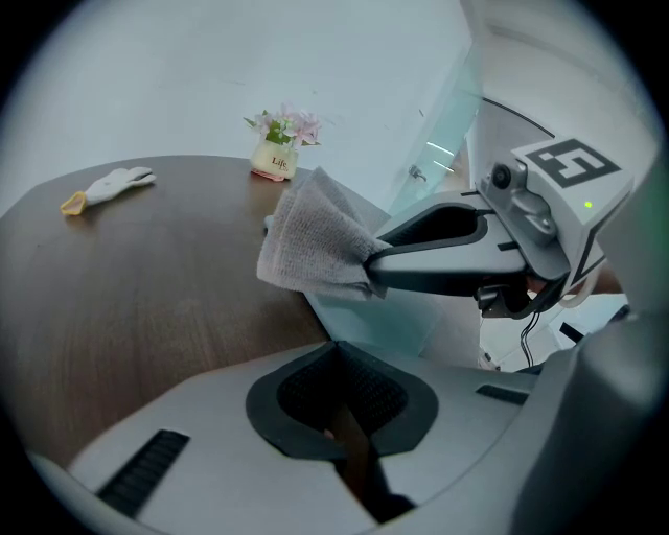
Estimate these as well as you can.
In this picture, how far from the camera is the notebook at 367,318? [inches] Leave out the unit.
5.7
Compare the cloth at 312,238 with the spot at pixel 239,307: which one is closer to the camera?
cloth at 312,238
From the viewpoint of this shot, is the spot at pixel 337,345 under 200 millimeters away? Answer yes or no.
yes
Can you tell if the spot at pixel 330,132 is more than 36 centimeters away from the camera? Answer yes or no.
yes
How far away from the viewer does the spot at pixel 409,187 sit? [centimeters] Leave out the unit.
113.2
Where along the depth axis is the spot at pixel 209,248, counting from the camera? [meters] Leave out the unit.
0.139
